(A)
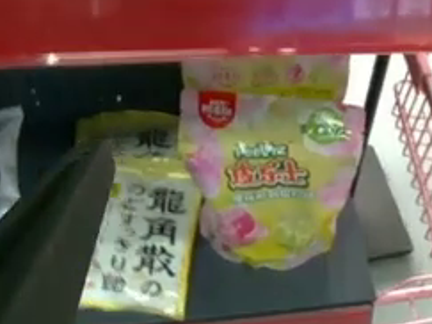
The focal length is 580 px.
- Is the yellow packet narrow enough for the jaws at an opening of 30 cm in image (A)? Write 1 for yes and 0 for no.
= 1
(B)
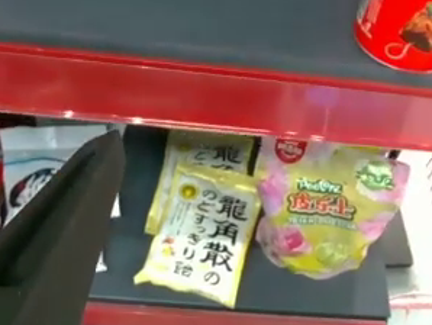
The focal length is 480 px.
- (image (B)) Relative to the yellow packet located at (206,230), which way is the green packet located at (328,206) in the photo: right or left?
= right
